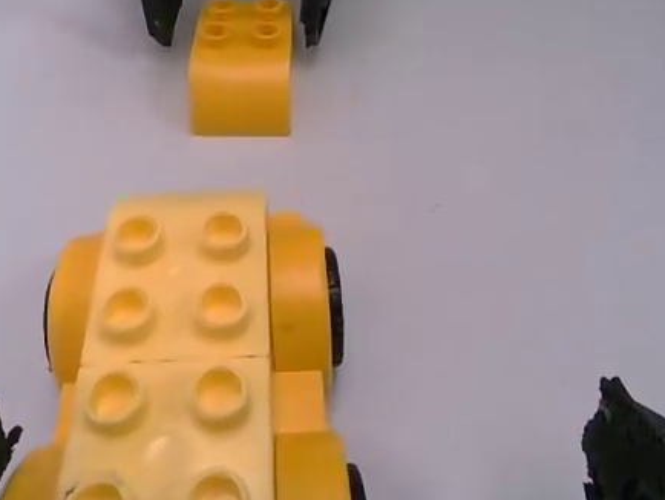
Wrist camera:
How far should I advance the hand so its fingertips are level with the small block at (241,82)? 4.4in
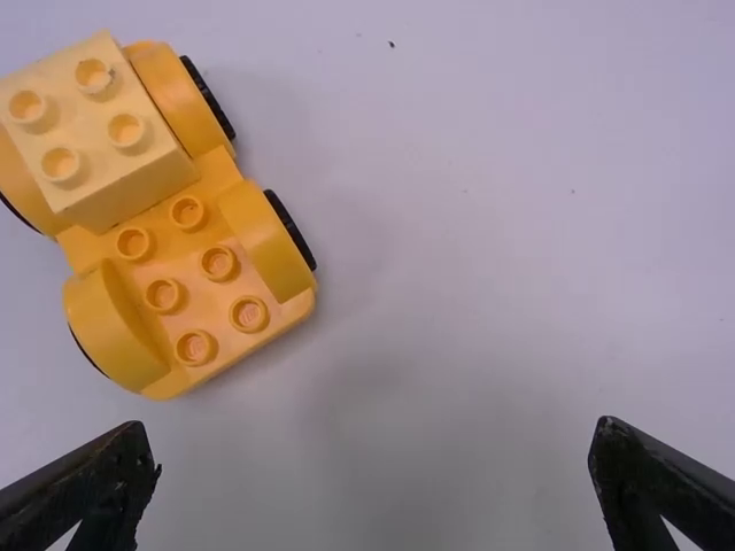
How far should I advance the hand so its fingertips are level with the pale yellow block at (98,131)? 1.6in
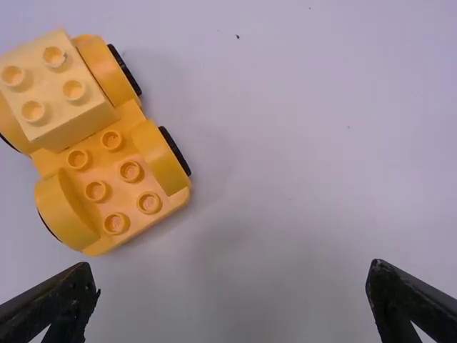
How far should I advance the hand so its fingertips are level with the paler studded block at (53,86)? 1.6in
